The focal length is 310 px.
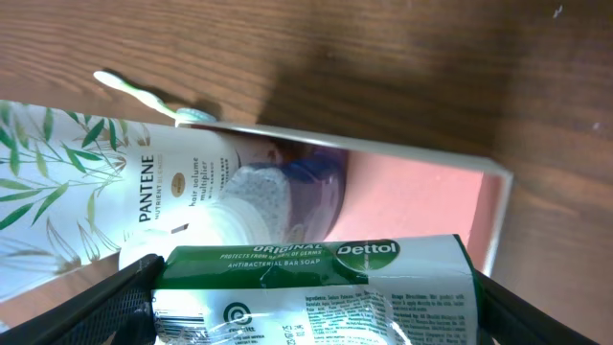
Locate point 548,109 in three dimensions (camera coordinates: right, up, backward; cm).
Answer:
(15.3, 3.8, -19.2)

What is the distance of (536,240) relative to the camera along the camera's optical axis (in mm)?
202

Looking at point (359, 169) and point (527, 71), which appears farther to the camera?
point (359, 169)

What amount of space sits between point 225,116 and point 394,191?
171 mm

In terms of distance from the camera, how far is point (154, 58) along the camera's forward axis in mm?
332

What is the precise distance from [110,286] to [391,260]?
0.066 meters

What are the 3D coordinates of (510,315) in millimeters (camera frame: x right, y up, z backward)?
(43, -30, -64)

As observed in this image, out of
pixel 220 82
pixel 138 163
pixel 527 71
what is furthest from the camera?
pixel 220 82

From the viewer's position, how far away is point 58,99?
0.417 meters

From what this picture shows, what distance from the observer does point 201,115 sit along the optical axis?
29.5cm

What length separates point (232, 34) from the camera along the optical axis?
0.942 ft

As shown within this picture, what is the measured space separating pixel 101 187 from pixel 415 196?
19.7 centimetres

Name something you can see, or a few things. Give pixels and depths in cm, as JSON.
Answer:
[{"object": "Dettol soap bar", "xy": [316, 287], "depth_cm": 7.3}]

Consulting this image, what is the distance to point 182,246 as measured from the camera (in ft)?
0.292

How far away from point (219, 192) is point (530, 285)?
0.212 m

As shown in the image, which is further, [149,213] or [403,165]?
[403,165]

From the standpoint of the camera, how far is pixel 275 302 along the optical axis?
2.90 inches

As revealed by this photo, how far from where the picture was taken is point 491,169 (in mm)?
207
